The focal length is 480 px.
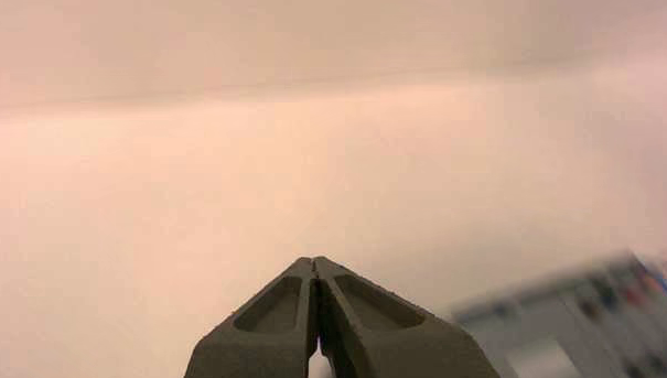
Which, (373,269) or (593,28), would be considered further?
(593,28)

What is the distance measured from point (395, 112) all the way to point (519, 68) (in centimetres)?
23.2

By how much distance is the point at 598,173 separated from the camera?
25.00 inches

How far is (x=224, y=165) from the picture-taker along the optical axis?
54.1 centimetres

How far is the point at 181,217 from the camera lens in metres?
0.488

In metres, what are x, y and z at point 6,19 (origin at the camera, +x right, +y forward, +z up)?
(-0.342, 0.465, 0.179)

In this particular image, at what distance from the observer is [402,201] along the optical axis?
55.5cm

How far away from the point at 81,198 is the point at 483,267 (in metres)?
0.431

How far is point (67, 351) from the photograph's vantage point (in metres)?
0.386

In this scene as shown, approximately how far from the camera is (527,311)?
1.347ft

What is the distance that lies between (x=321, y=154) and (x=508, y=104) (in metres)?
0.294

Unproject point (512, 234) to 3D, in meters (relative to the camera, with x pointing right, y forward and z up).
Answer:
(0.196, 0.552, -0.051)

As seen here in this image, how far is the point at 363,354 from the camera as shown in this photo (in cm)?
9.1

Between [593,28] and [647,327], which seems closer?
[647,327]

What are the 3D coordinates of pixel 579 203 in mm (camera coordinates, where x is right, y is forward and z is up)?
(289, 598, -17)

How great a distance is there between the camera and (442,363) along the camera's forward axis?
81 millimetres

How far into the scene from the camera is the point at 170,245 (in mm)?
466

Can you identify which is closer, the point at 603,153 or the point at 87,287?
the point at 87,287

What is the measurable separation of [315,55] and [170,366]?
406 mm

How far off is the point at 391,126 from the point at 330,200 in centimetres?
15.1

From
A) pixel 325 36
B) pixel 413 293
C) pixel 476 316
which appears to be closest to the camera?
pixel 476 316

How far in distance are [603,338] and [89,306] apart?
43.9cm

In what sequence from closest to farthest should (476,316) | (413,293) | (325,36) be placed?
1. (476,316)
2. (413,293)
3. (325,36)
